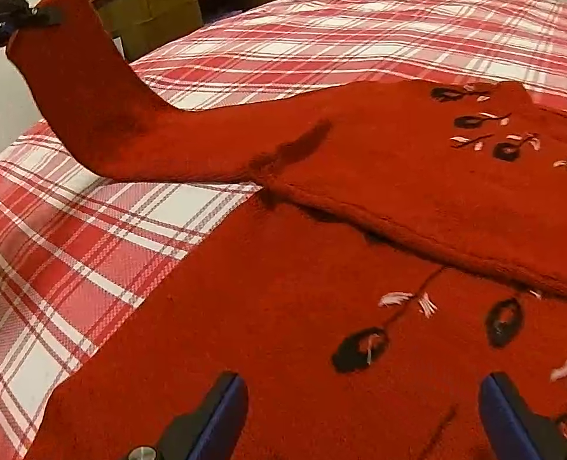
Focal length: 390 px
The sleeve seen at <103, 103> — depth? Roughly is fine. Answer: 34 cm
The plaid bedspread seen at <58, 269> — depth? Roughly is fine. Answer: 28 cm
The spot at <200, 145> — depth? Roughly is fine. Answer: 35 cm
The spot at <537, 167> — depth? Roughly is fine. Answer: 24 cm
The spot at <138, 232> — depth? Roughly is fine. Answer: 28 cm
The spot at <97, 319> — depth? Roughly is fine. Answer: 23 cm
